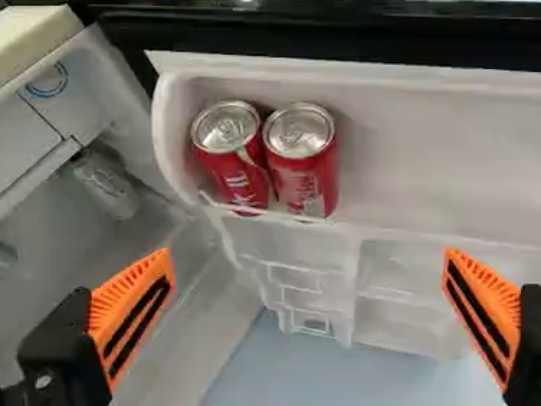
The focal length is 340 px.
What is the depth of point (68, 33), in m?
0.254
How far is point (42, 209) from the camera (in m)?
0.592
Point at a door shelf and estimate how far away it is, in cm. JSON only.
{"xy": [492, 159], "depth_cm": 27.1}
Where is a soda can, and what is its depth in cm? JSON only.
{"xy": [302, 164], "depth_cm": 24.7}
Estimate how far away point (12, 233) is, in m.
0.569
